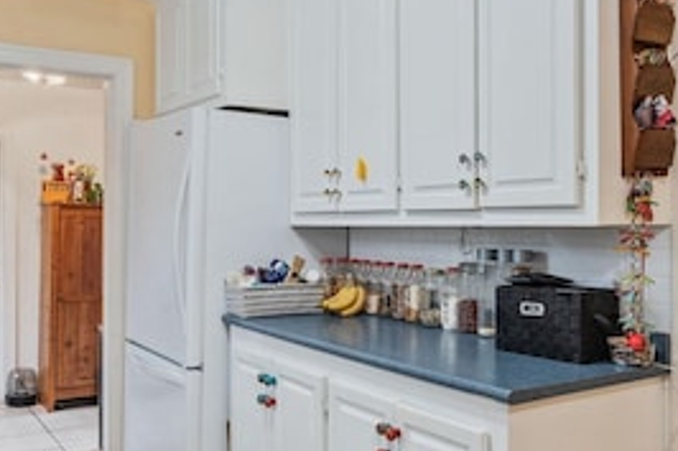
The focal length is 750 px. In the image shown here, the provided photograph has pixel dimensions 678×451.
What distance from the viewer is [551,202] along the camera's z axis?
194 centimetres

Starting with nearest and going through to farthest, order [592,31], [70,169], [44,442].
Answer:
[592,31]
[44,442]
[70,169]

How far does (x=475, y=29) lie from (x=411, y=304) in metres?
1.08

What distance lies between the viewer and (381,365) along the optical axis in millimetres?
2030

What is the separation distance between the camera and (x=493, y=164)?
6.90ft

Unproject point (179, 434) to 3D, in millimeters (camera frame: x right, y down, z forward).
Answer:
(-634, 834, 2984)

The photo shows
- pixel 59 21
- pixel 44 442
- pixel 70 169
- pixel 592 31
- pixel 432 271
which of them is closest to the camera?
pixel 592 31

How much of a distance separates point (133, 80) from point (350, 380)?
2119 millimetres

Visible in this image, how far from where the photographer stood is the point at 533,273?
91.8 inches

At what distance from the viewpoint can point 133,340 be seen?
343 cm

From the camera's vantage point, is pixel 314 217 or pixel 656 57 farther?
pixel 314 217

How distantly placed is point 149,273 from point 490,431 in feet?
6.40

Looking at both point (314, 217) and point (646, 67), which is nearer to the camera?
point (646, 67)

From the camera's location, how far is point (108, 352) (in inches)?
142

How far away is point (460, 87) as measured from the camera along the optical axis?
2.21 metres

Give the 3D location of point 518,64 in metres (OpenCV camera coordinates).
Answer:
(0.49, -0.44, 2.02)

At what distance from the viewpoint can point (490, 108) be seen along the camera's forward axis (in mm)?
2111

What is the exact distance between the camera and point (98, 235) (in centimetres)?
504

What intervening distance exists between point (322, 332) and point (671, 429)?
43.6 inches

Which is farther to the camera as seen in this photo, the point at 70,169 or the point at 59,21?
the point at 70,169

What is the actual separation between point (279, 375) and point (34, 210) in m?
3.45

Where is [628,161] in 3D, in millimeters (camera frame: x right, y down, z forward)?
(727, -160, 1862)

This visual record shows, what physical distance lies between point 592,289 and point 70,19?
267 cm
